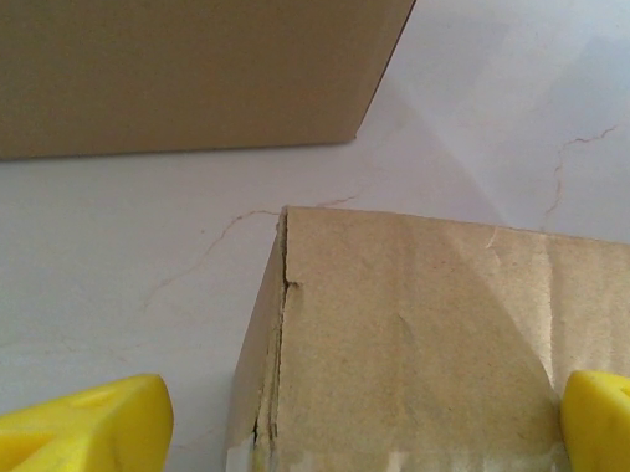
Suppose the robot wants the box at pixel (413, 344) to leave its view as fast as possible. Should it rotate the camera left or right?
left
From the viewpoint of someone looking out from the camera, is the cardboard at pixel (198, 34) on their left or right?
left
